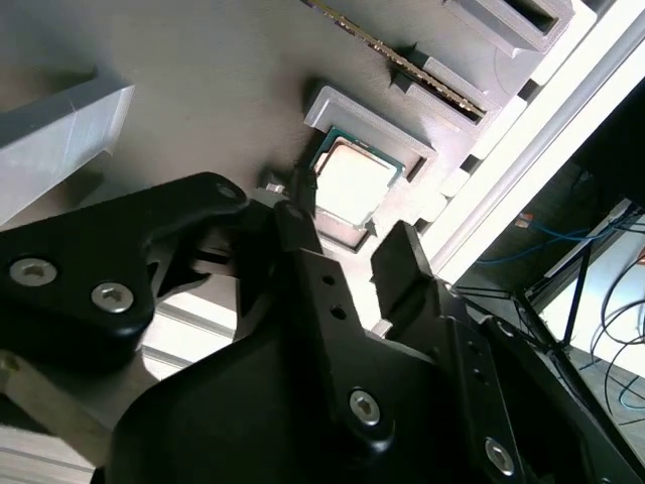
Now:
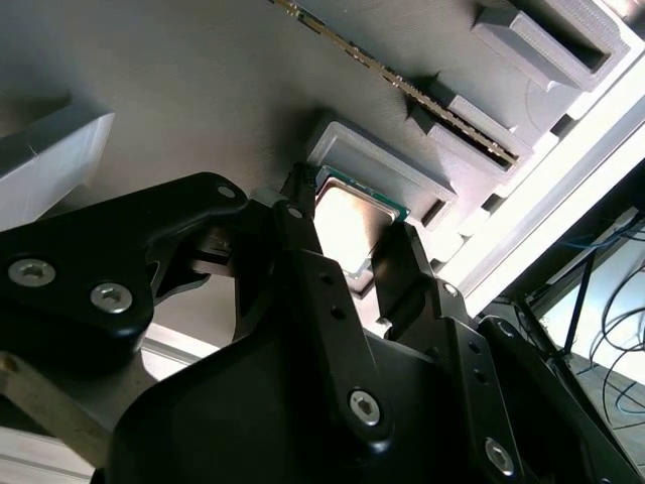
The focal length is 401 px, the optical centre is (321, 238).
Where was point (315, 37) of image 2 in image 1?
[309, 14]
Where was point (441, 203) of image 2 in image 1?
[423, 160]
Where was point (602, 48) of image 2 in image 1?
[551, 14]
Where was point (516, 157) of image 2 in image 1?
[485, 112]
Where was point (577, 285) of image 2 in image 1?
[575, 278]
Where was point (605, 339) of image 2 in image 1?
[605, 332]
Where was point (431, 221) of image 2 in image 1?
[415, 177]
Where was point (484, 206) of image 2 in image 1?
[463, 166]
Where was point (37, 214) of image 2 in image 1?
[72, 168]
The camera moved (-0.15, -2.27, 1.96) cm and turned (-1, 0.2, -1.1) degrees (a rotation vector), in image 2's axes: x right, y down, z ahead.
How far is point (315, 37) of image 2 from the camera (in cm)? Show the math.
Same point in image 1: (309, 14)
Lens distortion: small
With the camera's turn undone = (309, 14) rotated by (1, -0.2, 1.1) degrees = (312, 4)
Disparity in y = 4 − 37 = -33 px
Pixels from centre = 4 − 238 = -234 px
Depth = (focal length × move down − pixels from centre × move ahead) / disparity = (401 × (-2.27) − (-234) × 1.96) / (-33) = (-910.27 − (-458.64)) / (-33) = -451.63 / (-33) = 13.7 cm
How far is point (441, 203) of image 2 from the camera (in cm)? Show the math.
Same point in image 1: (423, 160)
Lens distortion: small
With the camera's turn undone = (423, 160) rotated by (1, -0.2, 1.1) degrees = (423, 155)
Disparity in y = 155 − 203 = -48 px
Pixels from centre = 155 − 238 = -83 px
Depth = (focal length × move down − pixels from centre × move ahead) / disparity = (401 × (-2.27) − (-83) × 1.96) / (-48) = (-910.27 − (-162.68)) / (-48) = -747.59 / (-48) = 15.6 cm
